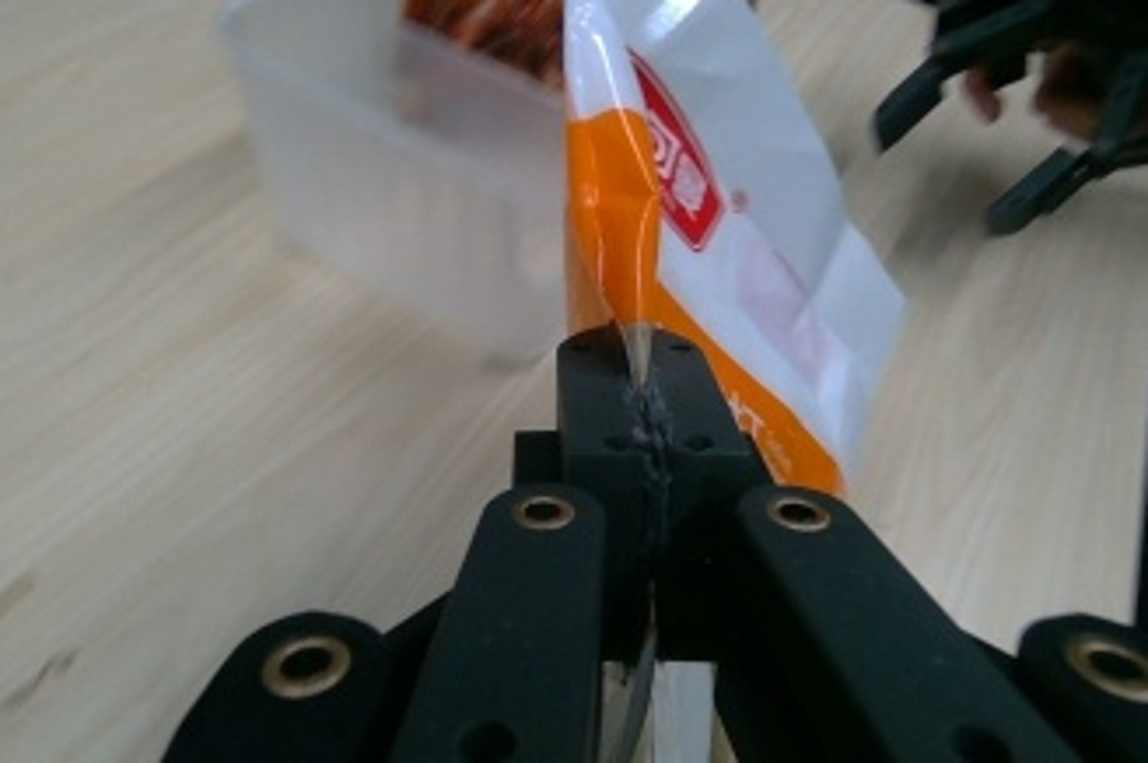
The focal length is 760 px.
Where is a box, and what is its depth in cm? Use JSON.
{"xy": [411, 138], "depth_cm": 21.9}
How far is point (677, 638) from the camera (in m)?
0.08
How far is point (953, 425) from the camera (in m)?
0.31
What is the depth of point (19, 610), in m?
0.21
